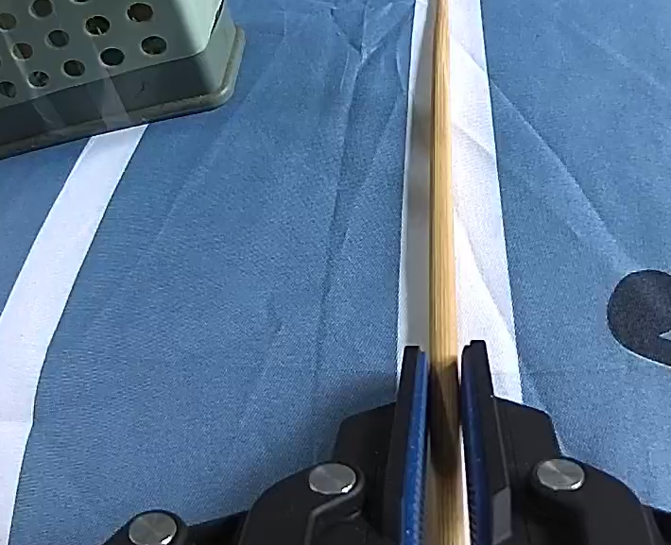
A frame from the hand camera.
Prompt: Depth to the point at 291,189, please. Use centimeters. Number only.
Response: 17.3

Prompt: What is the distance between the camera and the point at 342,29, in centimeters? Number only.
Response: 22.1

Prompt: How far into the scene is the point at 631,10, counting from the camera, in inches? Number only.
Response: 7.8

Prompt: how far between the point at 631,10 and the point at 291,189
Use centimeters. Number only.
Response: 15.7

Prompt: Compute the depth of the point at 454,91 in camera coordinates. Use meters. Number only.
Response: 0.185

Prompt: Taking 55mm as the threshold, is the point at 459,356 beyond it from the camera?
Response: yep

